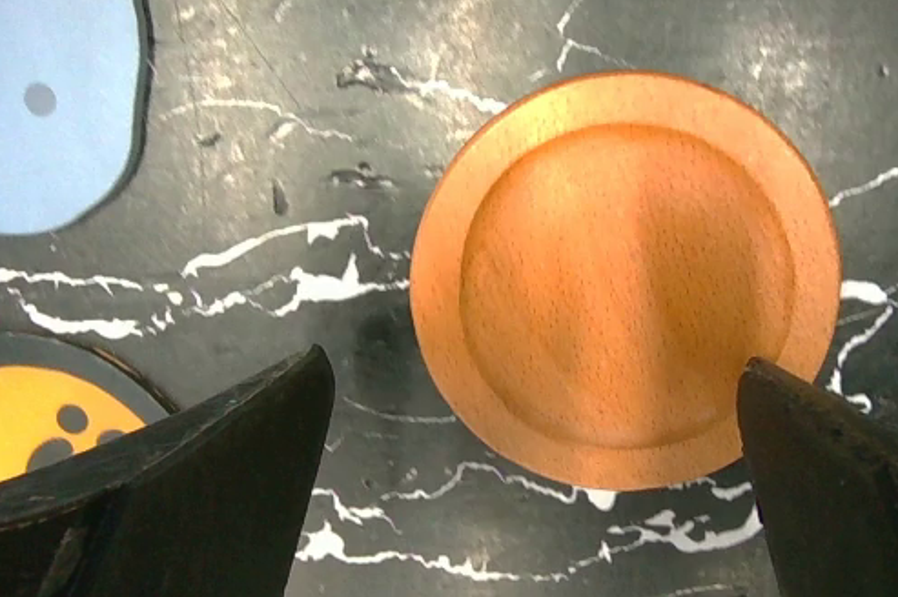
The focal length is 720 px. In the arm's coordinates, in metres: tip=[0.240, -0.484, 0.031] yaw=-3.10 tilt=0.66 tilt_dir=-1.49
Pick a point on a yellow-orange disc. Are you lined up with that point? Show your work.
Yellow-orange disc: pixel (24, 423)
Going straight down, the gripper lands at: (530, 371)
Offset right in the image ≈ -0.122 m
Offset up in the image ≈ -0.019 m
Image right, in the arm's axes = (cos(yaw), sin(yaw)) = (cos(-3.10), sin(-3.10)) = (-0.999, -0.042)
Image up, in the arm's axes = (-sin(yaw), cos(yaw)) = (0.042, -0.999)
Move = offset right · image right + offset up · image up = -0.122 · (-0.999, -0.042) + (-0.019) · (0.042, -0.999) = (0.121, 0.024) m
Target = tip + move = (0.240, -0.484) + (0.121, 0.024) = (0.361, -0.460) m
Length of the move = √(0.121² + 0.024²) = 0.123 m
Lined up (within 0.02 m)? 0.123 ≥ 0.02, so no
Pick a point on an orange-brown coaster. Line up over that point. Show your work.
Orange-brown coaster: pixel (625, 277)
Going straight down, the gripper lands at: (530, 371)
Offset right in the image ≈ 0.019 m
Offset up in the image ≈ 0.020 m
Image right, in the arm's axes = (cos(yaw), sin(yaw)) = (cos(-3.10), sin(-3.10)) = (-0.999, -0.042)
Image up, in the arm's axes = (-sin(yaw), cos(yaw)) = (0.042, -0.999)
Move = offset right · image right + offset up · image up = 0.019 · (-0.999, -0.042) + 0.020 · (0.042, -0.999) = (-0.018, -0.021) m
Target = tip + move = (0.240, -0.484) + (-0.018, -0.021) = (0.222, -0.505) m
Length of the move = √((-0.018)² + (-0.021)²) = 0.028 m
Lined up already (within 0.02 m)? 0.028 ≥ 0.02, so no
